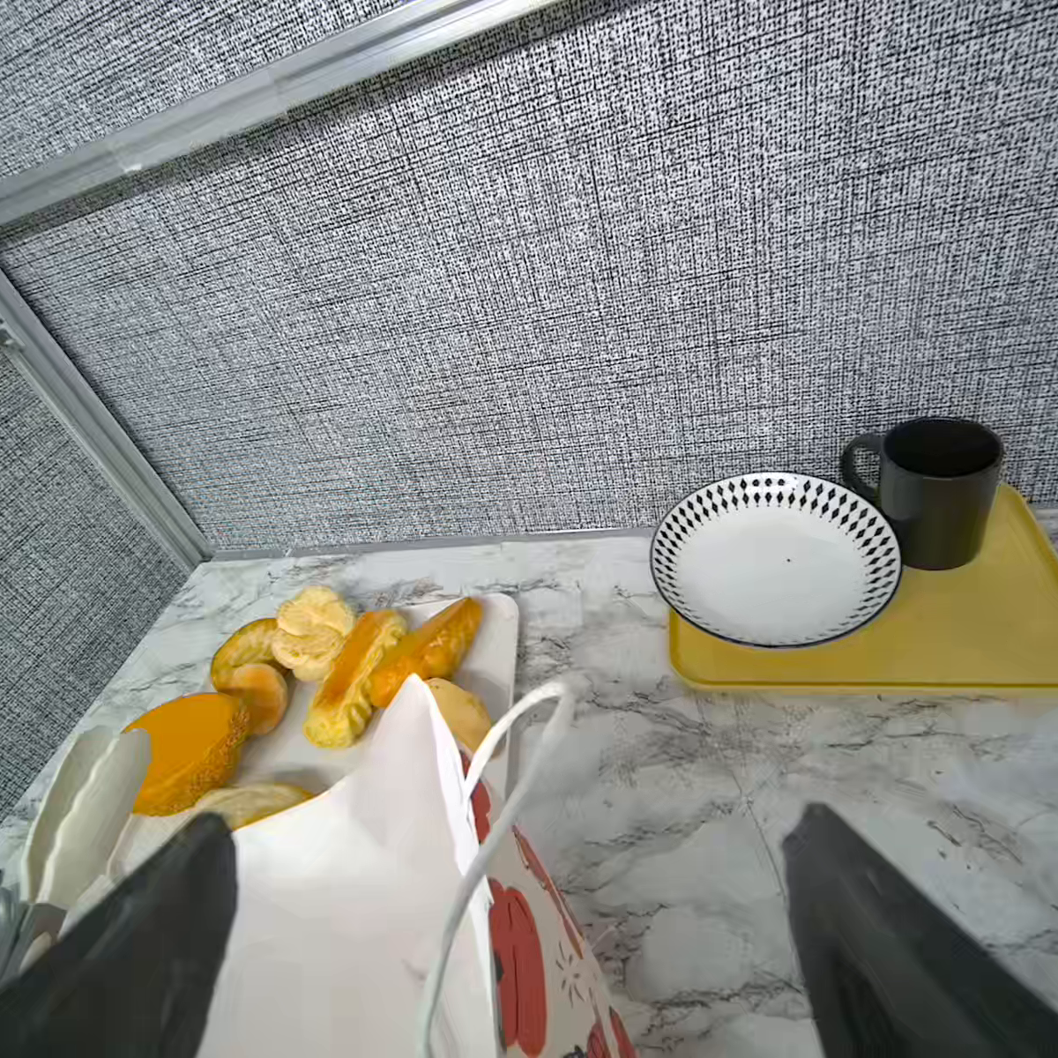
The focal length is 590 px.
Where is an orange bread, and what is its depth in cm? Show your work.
Pixel: (431, 651)
Edges: (368, 698), (481, 618)
Apparent size = √((481 - 368)² + (698 - 618)²) = 138 px
True size ≈ 13.0 cm
Distance = focal length · true size / apparent size = 590 · 13.0 / 138 = 55.6 cm
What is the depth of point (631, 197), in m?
0.487
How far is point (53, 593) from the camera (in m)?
0.735
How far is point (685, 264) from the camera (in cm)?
51.0
